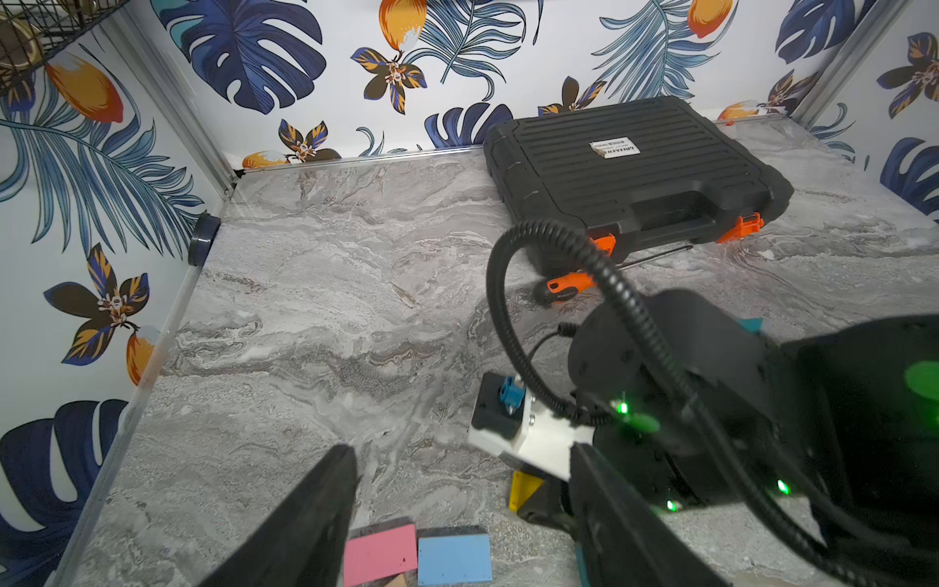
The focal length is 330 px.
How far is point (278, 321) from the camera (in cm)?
42.3
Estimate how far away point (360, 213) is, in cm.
53.8
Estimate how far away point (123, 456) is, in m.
0.334
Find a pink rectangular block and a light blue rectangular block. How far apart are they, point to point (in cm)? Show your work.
Pink rectangular block: at (380, 553), depth ≈ 27.7 cm
Light blue rectangular block: at (454, 556), depth ≈ 27.3 cm
Difference in the image plane ≈ 6.3 cm
Depth difference = 27.7 − 27.3 = 0.4 cm
Total distance = √(difference in the image plane² + depth difference²) = √(6.3² + 0.4²) = 6.3 cm
